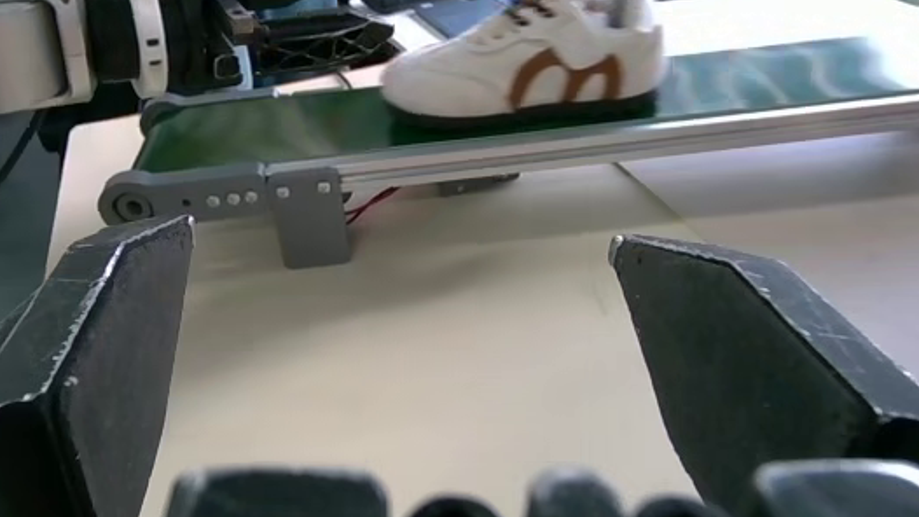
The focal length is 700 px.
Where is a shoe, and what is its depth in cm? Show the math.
Pixel: (565, 55)
Endpoints: (390, 64), (663, 44)
Apparent span = sqrt((663 - 390)^2 + (64 - 44)^2) = 274 px
Physical span: about 14.8 cm
Distance = focal length * physical span / apparent span = 700 * 14.8 / 274 = 37.8 cm
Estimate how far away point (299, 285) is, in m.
0.388
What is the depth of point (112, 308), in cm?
7.0
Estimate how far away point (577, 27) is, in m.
0.358
